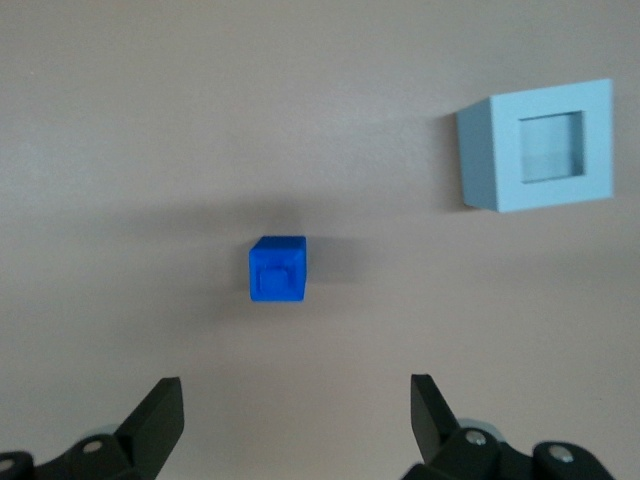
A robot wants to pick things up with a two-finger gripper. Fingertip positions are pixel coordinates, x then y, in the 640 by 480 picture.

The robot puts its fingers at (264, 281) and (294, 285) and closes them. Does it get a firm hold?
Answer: No

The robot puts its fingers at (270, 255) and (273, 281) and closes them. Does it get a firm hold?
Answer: No

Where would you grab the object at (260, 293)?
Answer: [[243, 268], [316, 267]]

